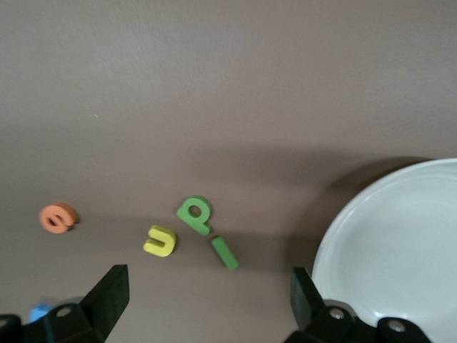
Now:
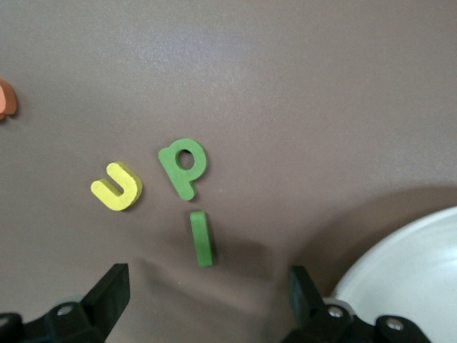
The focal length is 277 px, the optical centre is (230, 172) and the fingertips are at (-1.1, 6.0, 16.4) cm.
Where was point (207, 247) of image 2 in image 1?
[231, 257]
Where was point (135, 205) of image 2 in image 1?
[175, 248]
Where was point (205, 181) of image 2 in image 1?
[213, 217]
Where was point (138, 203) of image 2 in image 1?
[176, 246]
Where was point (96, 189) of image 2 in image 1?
[147, 248]
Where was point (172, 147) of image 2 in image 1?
[184, 207]
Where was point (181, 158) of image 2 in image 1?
[192, 211]
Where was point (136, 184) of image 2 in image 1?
[171, 237]
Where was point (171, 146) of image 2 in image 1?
[183, 206]
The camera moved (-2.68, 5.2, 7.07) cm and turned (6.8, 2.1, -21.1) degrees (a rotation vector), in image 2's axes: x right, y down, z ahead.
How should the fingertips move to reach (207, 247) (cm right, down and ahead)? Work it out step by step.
In image 1: (231, 257)
Lens distortion: small
With the camera's turn undone = (231, 257) rotated by (-6.8, -2.1, 21.1) degrees = (183, 286)
Shift in y = 286 − 247 = 39 px
Pixels from centre = 286 − 172 = 114 px
Depth = (focal length × move down − pixels from centre × move ahead) ÷ shift = (277 × 5.2 − 114 × 7.07) ÷ 39 = (1440.4 − 805.98) ÷ 39 = 634.42 ÷ 39 = 16.3 cm
Right of the camera = (x − centre x) × depth ÷ focal length = (207 − 230) × 16.3 ÷ 277 = -1.4 cm
Down from the camera = (y − centre y) × depth ÷ focal length = (247 − 172) × 16.3 ÷ 277 = 4.4 cm
From the fingertips = (right, down, depth) − fingertips = (-1.4, 4.4, 16.3) − (-1.1, 6.0, 16.4) = (-0.3, -1.6, -0.1) cm
Would the fingertips close on that exact spot? maybe
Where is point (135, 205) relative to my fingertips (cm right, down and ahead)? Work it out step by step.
In image 1: (175, 248)
Lens distortion: small
With the camera's turn undone = (175, 248) rotated by (-6.8, -2.1, 21.1) degrees = (131, 256)
Shift in y = 256 − 205 = 51 px
Pixels from centre = 256 − 172 = 84 px
Depth = (focal length × move down − pixels from centre × move ahead) ÷ shift = (277 × 5.2 − 84 × 7.07) ÷ 51 = (1440.4 − 593.88) ÷ 51 = 846.52 ÷ 51 = 16.6 cm
Right of the camera = (x − centre x) × depth ÷ focal length = (135 − 230) × 16.6 ÷ 277 = -5.7 cm
Down from the camera = (y − centre y) × depth ÷ focal length = (205 − 172) × 16.6 ÷ 277 = 2.0 cm
From the fingertips = (right, down, depth) − fingertips = (-5.7, 2.0, 16.6) − (-1.1, 6.0, 16.4) = (-4.6, -4.0, 0.2) cm
Would the fingertips close on that exact spot? no
